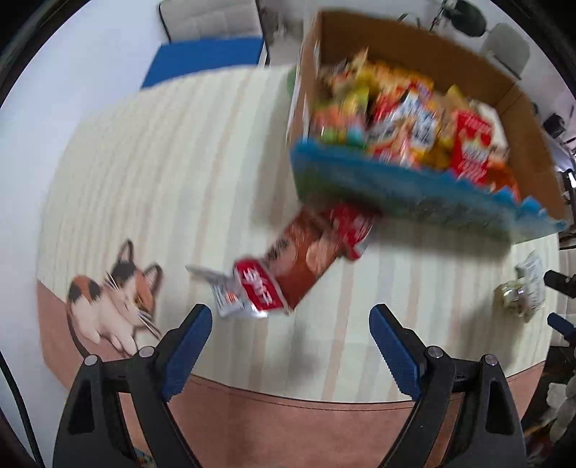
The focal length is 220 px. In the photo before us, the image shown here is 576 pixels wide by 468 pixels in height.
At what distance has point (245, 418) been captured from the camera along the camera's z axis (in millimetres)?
204

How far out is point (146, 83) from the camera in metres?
0.506

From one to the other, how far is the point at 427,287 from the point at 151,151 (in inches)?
16.52

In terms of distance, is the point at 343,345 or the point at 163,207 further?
the point at 163,207

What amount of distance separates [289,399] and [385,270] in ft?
0.593

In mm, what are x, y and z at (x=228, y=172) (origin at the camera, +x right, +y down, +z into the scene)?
(-75, -85, 251)

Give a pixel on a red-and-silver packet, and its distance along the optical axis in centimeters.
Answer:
(252,292), 22.2 centimeters

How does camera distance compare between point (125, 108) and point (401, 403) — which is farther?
point (125, 108)

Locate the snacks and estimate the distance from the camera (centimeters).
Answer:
(407,119), 19.6 centimeters

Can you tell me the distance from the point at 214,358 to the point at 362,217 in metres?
0.223

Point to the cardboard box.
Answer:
(414,47)

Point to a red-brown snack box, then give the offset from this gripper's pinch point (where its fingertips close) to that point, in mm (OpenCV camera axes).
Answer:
(306,259), offset (16, -19, 85)

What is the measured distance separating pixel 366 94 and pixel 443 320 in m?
0.278

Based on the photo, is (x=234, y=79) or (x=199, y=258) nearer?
(x=199, y=258)

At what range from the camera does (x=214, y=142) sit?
260mm

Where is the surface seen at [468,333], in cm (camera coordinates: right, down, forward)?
(23.1, 11.7, 19.8)

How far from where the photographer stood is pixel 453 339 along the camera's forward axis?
0.656 feet

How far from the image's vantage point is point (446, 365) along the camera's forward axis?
0.056 m

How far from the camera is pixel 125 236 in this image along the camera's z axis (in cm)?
24.9

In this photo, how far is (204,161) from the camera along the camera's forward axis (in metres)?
0.256

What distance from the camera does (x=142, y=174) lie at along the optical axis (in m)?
0.263

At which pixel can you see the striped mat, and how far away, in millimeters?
[162, 162], 262 millimeters
